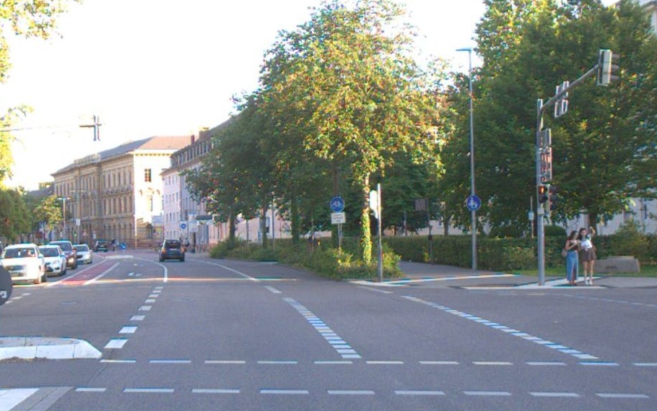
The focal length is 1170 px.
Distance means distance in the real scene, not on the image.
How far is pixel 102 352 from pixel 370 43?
28569 millimetres

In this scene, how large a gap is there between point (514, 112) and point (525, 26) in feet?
11.4

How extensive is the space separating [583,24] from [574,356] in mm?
33012

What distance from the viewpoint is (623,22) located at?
4704cm

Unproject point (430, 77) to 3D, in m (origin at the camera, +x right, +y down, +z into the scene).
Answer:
(3.74, -4.48, 43.38)

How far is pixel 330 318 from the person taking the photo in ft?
74.4

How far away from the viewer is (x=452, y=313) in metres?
24.0

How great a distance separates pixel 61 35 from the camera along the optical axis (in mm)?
41749

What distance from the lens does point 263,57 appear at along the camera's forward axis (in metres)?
52.5

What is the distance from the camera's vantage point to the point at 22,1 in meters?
37.4

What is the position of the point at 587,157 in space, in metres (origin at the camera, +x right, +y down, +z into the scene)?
(9.92, -1.75, 45.63)

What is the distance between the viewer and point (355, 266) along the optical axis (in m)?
44.1

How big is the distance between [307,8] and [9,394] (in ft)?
131

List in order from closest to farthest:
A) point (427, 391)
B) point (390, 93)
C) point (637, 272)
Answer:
1. point (427, 391)
2. point (637, 272)
3. point (390, 93)

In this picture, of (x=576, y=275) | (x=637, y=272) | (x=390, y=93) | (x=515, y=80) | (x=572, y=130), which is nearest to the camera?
(x=576, y=275)

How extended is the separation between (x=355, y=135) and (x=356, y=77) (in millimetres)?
3084

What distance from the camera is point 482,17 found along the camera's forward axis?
188ft

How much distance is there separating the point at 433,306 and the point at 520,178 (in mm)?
21185

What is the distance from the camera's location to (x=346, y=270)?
145 ft

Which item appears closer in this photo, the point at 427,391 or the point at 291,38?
the point at 427,391

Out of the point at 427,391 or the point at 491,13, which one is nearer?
the point at 427,391

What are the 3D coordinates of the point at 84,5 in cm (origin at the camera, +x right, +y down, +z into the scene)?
(-891, -696, 4218)

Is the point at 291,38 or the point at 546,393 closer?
the point at 546,393
